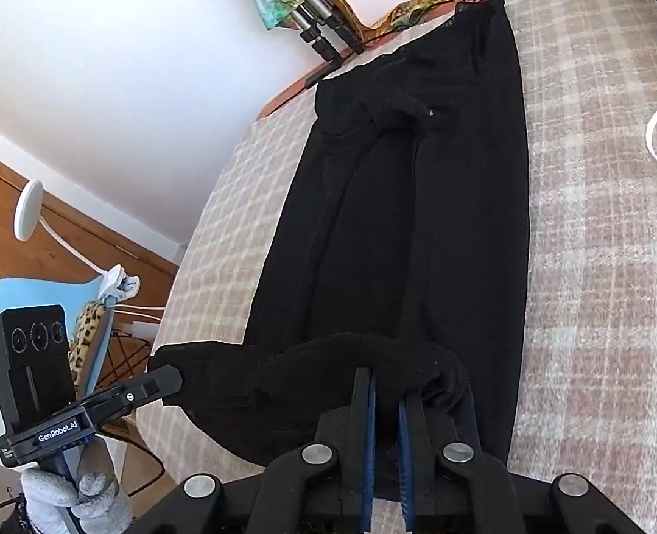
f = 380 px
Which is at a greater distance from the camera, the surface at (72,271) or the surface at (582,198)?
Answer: the surface at (72,271)
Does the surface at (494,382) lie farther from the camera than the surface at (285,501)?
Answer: yes
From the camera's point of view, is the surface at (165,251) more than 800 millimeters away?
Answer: yes
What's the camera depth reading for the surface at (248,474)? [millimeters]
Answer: roughly 246 millimeters
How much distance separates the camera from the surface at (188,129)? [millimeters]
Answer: roughly 875 millimeters
